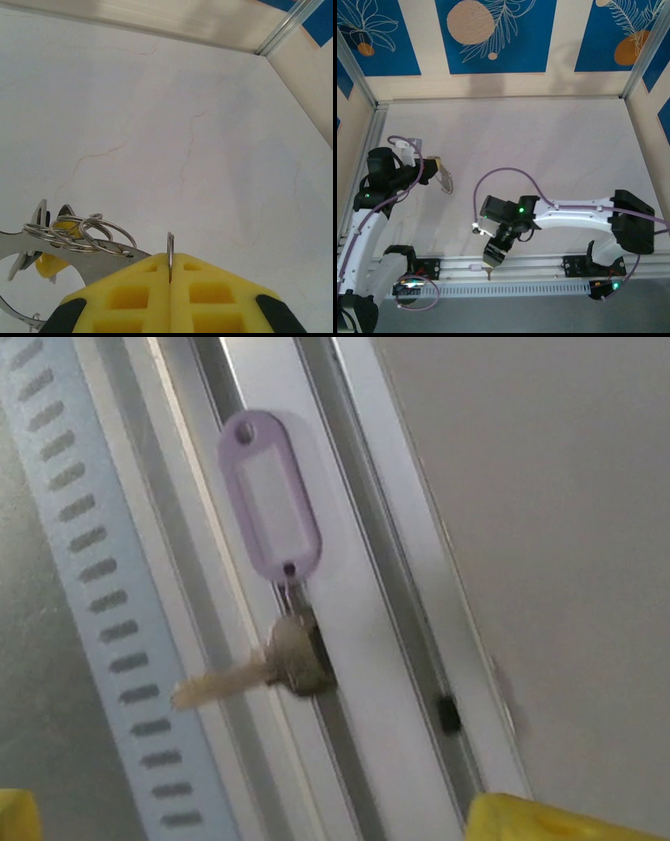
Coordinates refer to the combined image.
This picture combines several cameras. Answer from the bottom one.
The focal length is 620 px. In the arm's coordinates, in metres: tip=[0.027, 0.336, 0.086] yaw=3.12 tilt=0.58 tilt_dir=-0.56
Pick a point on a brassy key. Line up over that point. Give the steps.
Brassy key: at (271, 666)
Spot straight below the gripper: (398, 684)
Gap right in the image ≈ -0.036 m
Gap up in the image ≈ -0.001 m
Image right, in the arm's axes = (cos(yaw), sin(yaw)) = (cos(3.12), sin(3.12)) = (-1.000, 0.022)
Image up, in the arm's axes = (-sin(yaw), cos(yaw)) = (-0.022, -1.000)
Move = gap right · image right + gap up · image up = -0.036 · (-1.000, 0.022) + (-0.001) · (-0.022, -1.000) = (0.036, 0.000) m
New position = tip + move = (0.027, 0.336) + (0.036, 0.000) = (0.063, 0.336) m
Distance to move = √(0.036² + 0.000²) = 0.036 m
Lined up already (within 0.02 m)? 0.036 ≥ 0.02, so no
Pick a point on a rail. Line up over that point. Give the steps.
Rail: at (406, 614)
Spot straight below the gripper: (398, 684)
Gap right in the image ≈ 0.002 m
Gap up in the image ≈ 0.018 m
Image right, in the arm's axes = (cos(yaw), sin(yaw)) = (cos(3.12), sin(3.12)) = (-1.000, 0.022)
Image up, in the arm's axes = (-sin(yaw), cos(yaw)) = (-0.022, -1.000)
Move = gap right · image right + gap up · image up = 0.002 · (-1.000, 0.022) + 0.018 · (-0.022, -1.000) = (-0.002, -0.018) m
New position = tip + move = (0.027, 0.336) + (-0.002, -0.018) = (0.025, 0.318) m
Distance to move = √((-0.002)² + (-0.018)²) = 0.018 m
Lined up already (within 0.02 m)? 0.018 < 0.02, so yes
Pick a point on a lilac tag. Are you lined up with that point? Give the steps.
Lilac tag: at (269, 511)
Spot straight below the gripper: (398, 684)
Gap right in the image ≈ -0.038 m
Gap up in the image ≈ 0.042 m
Image right, in the arm's axes = (cos(yaw), sin(yaw)) = (cos(3.12), sin(3.12)) = (-1.000, 0.022)
Image up, in the arm's axes = (-sin(yaw), cos(yaw)) = (-0.022, -1.000)
Move = gap right · image right + gap up · image up = -0.038 · (-1.000, 0.022) + 0.042 · (-0.022, -1.000) = (0.037, -0.043) m
New position = tip + move = (0.027, 0.336) + (0.037, -0.043) = (0.064, 0.293) m
Distance to move = √(0.037² + (-0.043)²) = 0.057 m
Lined up (within 0.02 m)? 0.057 ≥ 0.02, so no
